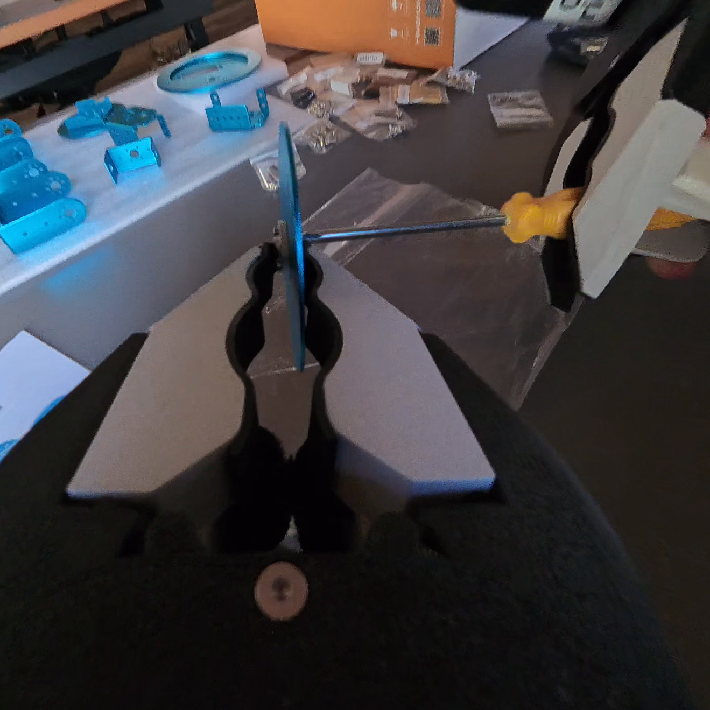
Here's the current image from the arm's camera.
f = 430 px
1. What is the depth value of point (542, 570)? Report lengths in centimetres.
Point (542, 570) sits about 6.4 centimetres away.
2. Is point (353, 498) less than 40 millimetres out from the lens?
no
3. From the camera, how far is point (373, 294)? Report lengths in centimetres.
Around 10.9 centimetres.
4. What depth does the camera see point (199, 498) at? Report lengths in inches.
Maybe 2.7 inches.
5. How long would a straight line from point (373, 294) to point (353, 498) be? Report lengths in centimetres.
The distance is about 5.1 centimetres.
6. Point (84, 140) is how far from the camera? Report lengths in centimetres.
That's 39.2 centimetres.
